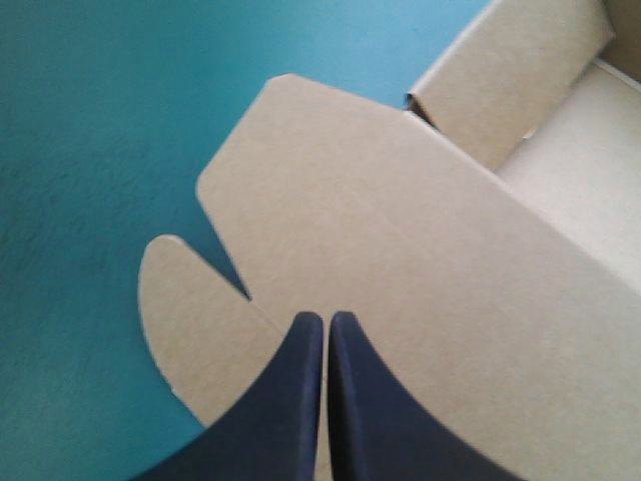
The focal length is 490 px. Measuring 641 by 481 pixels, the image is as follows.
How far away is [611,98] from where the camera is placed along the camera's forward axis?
1.407ft

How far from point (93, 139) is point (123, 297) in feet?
0.51

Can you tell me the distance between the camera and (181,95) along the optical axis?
1.554ft

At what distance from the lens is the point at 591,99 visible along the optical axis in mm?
431

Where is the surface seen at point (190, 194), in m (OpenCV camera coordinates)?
(-0.114, -0.020, 0.442)

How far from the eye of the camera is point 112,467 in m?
0.38

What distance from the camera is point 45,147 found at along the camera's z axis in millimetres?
468

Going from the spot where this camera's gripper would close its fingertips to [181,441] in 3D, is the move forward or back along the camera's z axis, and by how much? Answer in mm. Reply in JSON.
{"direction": "forward", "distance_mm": 257}

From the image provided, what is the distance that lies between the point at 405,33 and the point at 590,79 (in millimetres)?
168

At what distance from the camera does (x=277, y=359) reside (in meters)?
0.10

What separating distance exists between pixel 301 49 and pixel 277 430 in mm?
448

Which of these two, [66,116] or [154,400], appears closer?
[154,400]

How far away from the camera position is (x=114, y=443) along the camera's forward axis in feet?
1.26

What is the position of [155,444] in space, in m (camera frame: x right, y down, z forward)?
(-0.125, 0.173, 0.381)

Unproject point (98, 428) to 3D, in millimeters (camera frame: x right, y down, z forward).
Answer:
(-171, 164, 388)

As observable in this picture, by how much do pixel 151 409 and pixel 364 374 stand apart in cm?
35.2

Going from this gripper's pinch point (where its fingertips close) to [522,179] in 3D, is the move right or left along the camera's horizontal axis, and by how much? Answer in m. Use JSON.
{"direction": "right", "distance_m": 0.168}

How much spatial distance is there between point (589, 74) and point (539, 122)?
6.9 cm

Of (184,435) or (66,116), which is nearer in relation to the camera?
(184,435)

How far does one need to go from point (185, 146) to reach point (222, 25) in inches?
5.24

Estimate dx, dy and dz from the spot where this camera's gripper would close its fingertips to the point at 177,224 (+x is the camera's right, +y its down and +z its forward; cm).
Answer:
(-12.5, -2.5, 31.2)

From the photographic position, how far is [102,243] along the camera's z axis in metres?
0.43

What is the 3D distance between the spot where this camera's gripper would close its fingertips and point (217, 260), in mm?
310

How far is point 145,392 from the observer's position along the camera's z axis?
0.39 metres

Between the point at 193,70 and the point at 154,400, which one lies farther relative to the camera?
the point at 193,70
